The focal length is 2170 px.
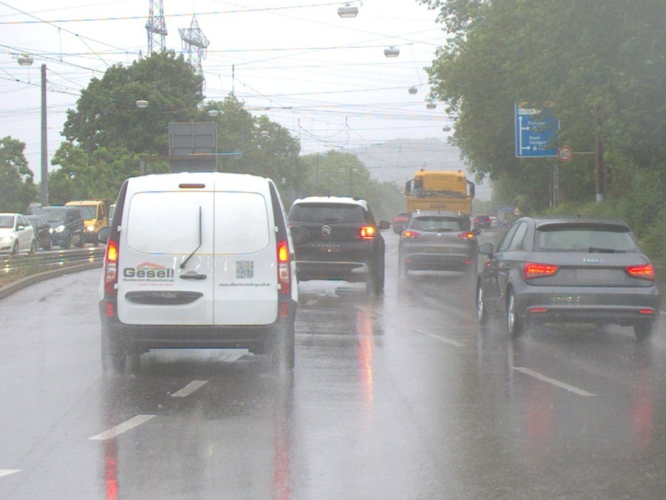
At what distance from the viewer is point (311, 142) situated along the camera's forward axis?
18478 millimetres

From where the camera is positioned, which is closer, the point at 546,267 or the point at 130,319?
the point at 130,319

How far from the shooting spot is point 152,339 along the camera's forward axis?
18.4 m

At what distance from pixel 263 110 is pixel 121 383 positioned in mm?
2602

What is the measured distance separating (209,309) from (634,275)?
6.79 meters

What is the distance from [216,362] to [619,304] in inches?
255

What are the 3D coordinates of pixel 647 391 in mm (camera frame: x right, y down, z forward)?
(3429, 1532, 23670)

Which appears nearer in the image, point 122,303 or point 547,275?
point 122,303

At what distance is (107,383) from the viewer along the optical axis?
1696 cm

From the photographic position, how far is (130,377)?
18465mm

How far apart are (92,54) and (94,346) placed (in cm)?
245

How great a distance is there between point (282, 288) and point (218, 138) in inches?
54.2

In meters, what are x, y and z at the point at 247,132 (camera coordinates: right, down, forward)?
(-0.74, -1.00, 18.58)

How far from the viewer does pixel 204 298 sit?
18478 millimetres

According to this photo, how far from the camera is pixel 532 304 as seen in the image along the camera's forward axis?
24349 mm

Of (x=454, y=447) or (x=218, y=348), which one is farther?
(x=218, y=348)

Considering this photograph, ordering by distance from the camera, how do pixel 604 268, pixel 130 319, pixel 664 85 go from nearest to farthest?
pixel 130 319 < pixel 604 268 < pixel 664 85

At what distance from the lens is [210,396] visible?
1867 cm

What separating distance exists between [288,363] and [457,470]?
6.03m

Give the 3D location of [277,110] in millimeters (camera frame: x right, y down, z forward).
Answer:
(-477, -1186, 18590)

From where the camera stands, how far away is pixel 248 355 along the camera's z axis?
60.9 feet

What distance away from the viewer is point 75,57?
1842 cm

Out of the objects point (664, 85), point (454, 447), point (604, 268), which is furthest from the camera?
point (664, 85)
